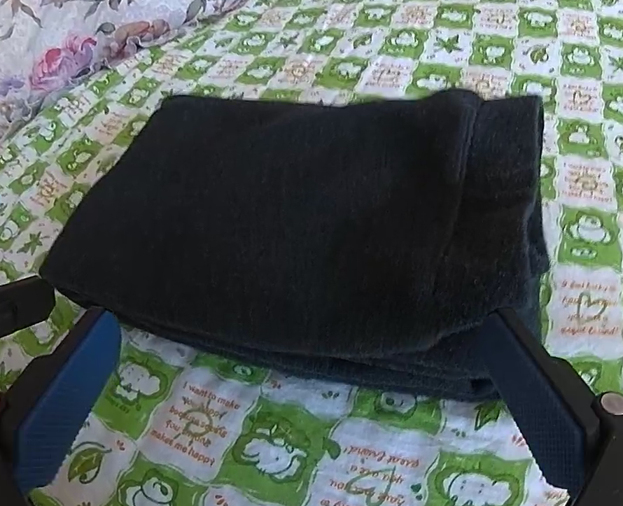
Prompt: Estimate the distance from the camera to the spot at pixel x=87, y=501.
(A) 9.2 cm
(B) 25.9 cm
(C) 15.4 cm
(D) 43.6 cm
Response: C

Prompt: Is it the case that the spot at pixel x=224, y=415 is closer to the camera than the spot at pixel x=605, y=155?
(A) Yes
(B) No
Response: A

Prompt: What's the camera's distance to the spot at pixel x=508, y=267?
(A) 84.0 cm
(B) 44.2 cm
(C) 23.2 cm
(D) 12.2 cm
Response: D

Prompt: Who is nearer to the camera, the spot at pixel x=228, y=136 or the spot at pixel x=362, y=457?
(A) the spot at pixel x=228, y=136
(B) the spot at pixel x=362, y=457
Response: B

